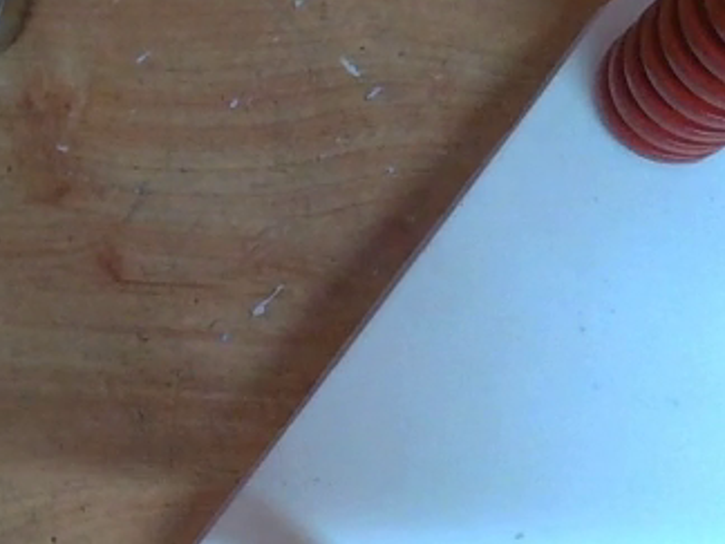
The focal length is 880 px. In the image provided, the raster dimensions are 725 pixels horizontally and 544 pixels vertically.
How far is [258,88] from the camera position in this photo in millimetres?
186

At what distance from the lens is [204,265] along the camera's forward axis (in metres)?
0.18

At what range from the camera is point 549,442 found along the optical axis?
0.544ft

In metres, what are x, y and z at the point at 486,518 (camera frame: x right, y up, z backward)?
(0.023, -0.046, -0.163)

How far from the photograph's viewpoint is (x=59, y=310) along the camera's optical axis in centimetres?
17.5

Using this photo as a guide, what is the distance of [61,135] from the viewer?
18.0 centimetres

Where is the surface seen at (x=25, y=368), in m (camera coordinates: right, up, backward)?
(-0.068, -0.019, -0.172)

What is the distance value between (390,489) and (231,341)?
0.04m

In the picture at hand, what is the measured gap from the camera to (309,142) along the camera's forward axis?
0.607ft

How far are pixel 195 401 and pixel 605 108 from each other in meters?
0.10

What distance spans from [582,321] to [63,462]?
0.348 ft

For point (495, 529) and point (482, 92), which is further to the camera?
point (482, 92)

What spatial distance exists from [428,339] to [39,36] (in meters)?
0.10

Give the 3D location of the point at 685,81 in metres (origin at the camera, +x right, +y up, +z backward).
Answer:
(0.053, 0.031, -0.146)

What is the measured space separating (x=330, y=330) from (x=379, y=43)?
6.2 centimetres

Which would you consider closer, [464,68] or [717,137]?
[717,137]

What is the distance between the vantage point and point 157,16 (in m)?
0.19

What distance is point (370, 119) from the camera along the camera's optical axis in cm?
18.7

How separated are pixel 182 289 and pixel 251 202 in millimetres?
23

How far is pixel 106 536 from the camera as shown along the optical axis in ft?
0.56

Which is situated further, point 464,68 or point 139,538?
point 464,68
